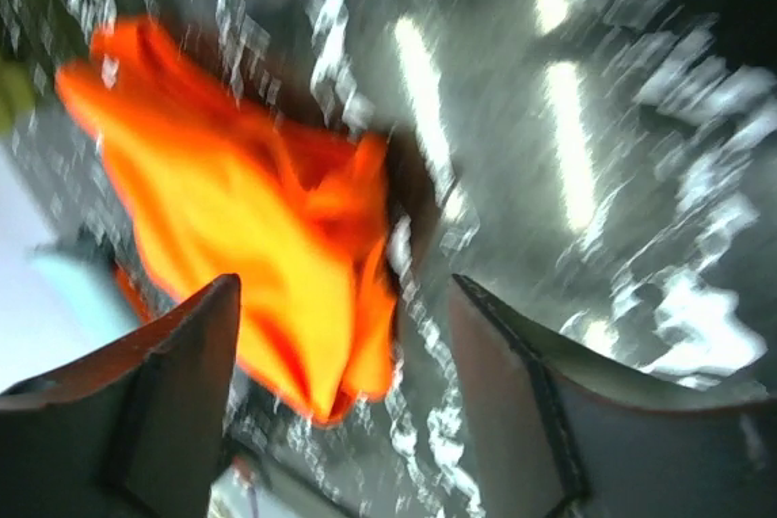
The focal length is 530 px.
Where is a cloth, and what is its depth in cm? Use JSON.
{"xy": [229, 187], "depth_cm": 24.6}
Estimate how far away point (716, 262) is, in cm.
15.7
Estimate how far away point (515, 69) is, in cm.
16.8
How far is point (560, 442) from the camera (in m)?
0.07
